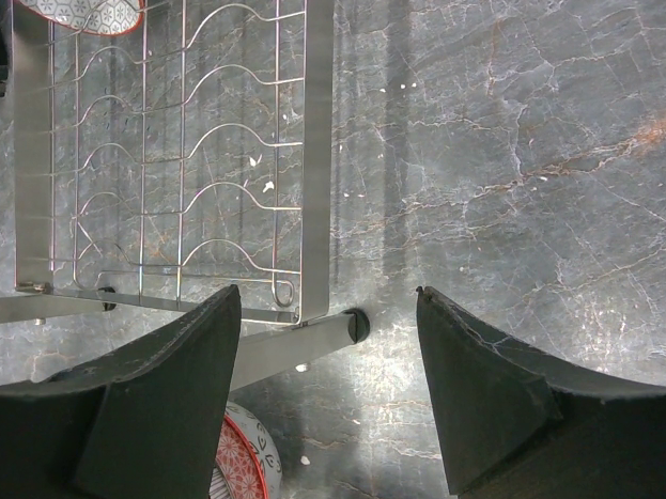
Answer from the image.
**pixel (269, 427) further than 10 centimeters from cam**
Yes

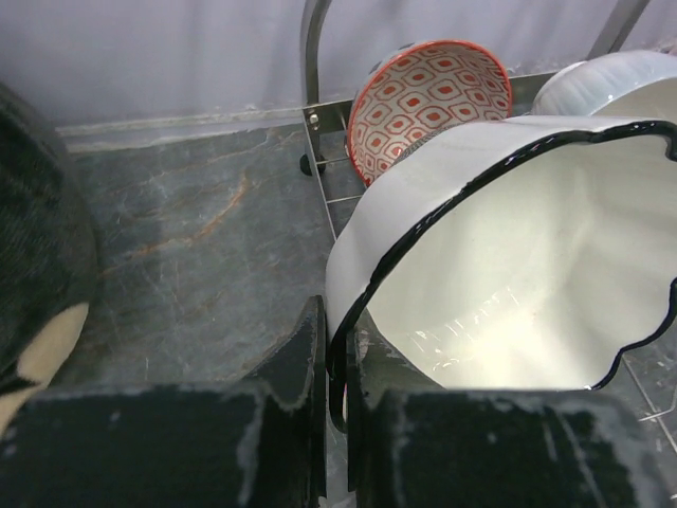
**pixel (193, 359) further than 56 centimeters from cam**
No

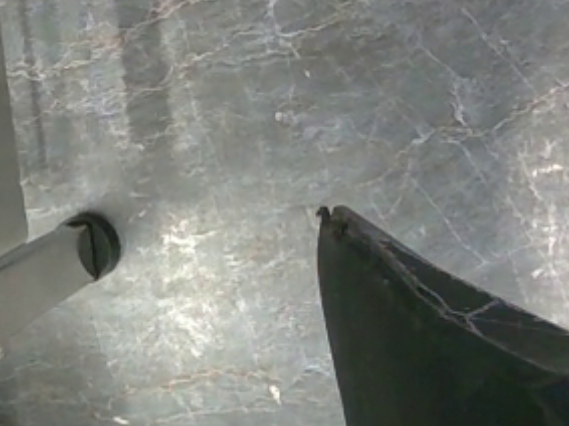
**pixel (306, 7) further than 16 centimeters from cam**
Yes

